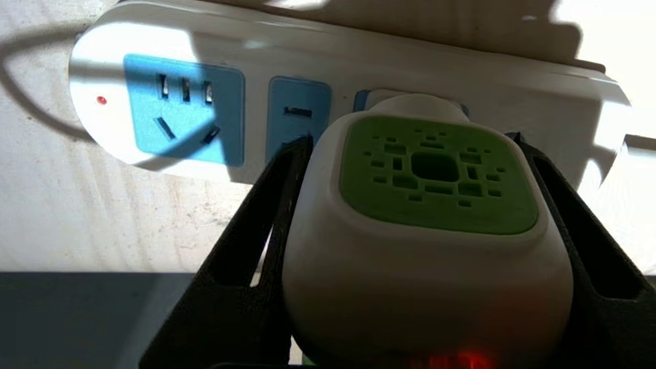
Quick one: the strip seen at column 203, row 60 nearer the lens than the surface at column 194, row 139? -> Yes.
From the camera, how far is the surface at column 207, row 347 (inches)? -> I'd estimate 2.9 in.
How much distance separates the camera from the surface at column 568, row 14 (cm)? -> Approximately 13.1 cm.
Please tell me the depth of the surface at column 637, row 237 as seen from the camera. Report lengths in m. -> About 0.183 m from the camera.
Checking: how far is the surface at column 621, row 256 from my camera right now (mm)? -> It's about 84 mm away.
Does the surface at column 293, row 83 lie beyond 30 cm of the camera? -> No.
